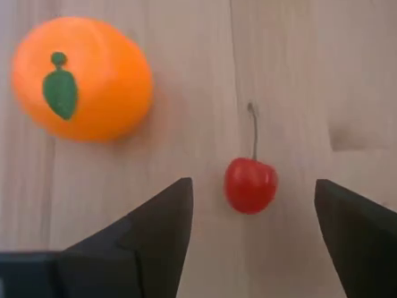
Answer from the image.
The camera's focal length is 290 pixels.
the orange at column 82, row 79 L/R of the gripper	left
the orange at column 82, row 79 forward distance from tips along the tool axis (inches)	0.5
